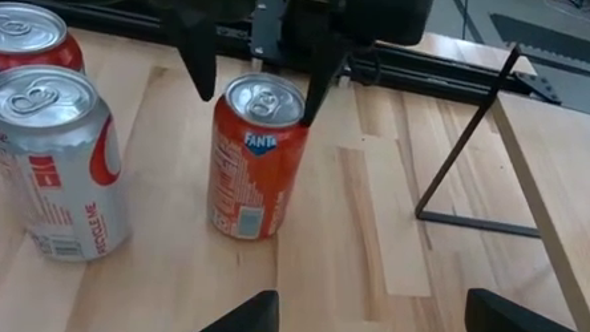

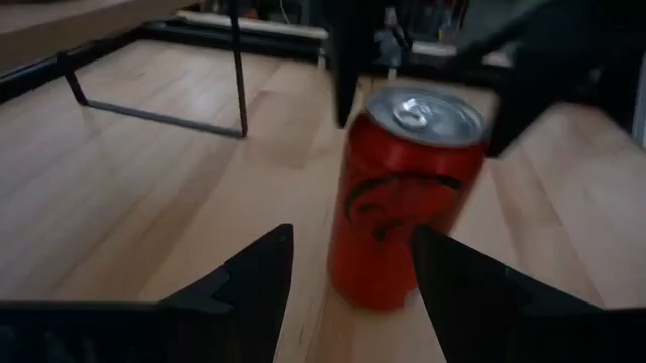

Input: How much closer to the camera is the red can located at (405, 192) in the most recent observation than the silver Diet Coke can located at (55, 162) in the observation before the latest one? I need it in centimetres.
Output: 9.4cm.
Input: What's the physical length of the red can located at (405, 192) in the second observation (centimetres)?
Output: 12.7cm.
